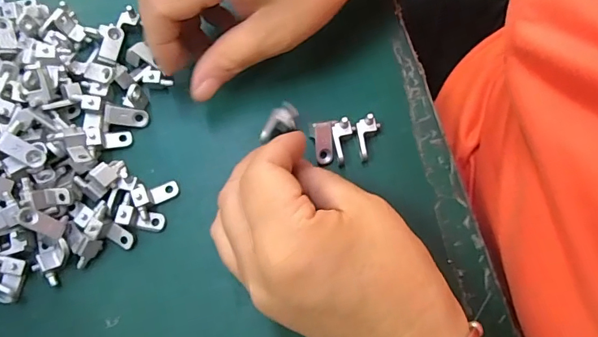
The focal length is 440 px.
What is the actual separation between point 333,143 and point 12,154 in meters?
0.166

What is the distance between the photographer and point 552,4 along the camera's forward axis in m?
0.200

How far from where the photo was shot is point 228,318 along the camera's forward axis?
0.723ft

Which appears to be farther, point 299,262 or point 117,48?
point 117,48

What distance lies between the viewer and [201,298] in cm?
22.4

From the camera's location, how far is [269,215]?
163 mm

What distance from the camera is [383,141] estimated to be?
25.2 cm

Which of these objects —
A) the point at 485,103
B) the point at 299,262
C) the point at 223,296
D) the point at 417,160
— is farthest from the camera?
the point at 485,103

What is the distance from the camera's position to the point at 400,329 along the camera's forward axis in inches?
6.32

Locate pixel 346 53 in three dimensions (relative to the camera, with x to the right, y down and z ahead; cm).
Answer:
(2.9, -7.1, 27.2)

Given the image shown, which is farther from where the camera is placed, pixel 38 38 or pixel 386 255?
pixel 38 38

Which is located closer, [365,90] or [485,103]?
[365,90]

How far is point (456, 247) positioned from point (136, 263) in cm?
17.1

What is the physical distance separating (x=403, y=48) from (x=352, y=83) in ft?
0.128

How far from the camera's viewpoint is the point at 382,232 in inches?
6.73

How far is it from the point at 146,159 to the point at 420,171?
0.510 feet

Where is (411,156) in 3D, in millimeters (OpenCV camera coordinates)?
(64, -7, 249)

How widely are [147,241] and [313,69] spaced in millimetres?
139

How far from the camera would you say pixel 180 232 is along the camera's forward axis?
0.778 ft

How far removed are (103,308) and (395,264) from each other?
0.154m

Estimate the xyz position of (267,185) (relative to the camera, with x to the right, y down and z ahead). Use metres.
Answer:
(-0.012, 0.007, 0.171)

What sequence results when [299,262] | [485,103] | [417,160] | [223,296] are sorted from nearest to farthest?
[299,262]
[223,296]
[417,160]
[485,103]

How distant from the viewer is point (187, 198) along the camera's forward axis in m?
0.243
